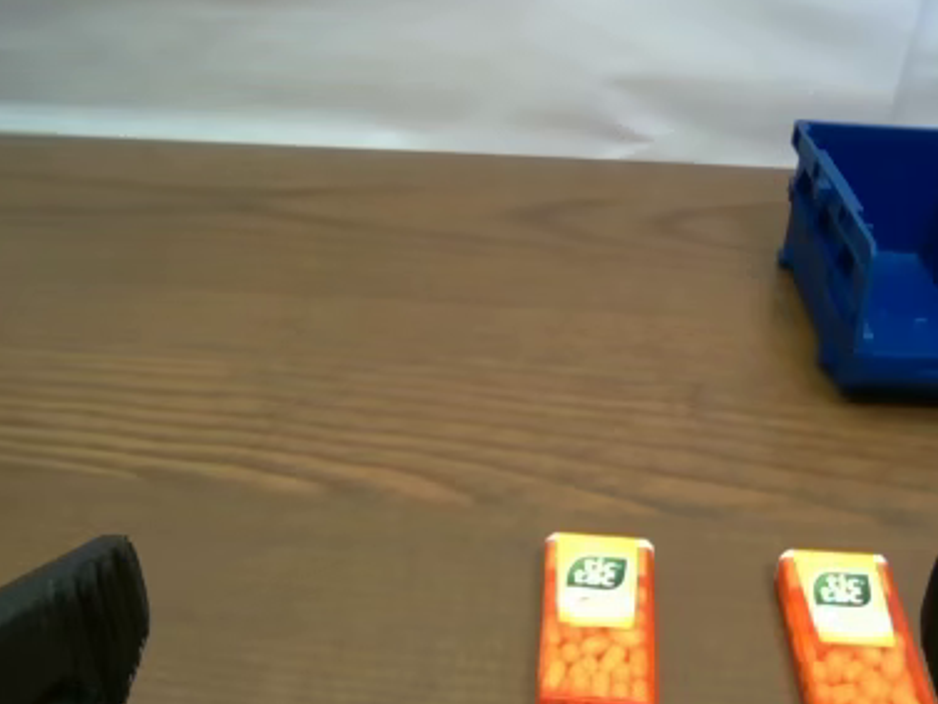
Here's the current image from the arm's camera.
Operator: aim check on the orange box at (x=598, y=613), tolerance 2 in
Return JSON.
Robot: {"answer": false}
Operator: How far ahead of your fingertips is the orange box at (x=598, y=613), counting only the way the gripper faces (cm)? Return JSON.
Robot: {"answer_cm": 12.3}
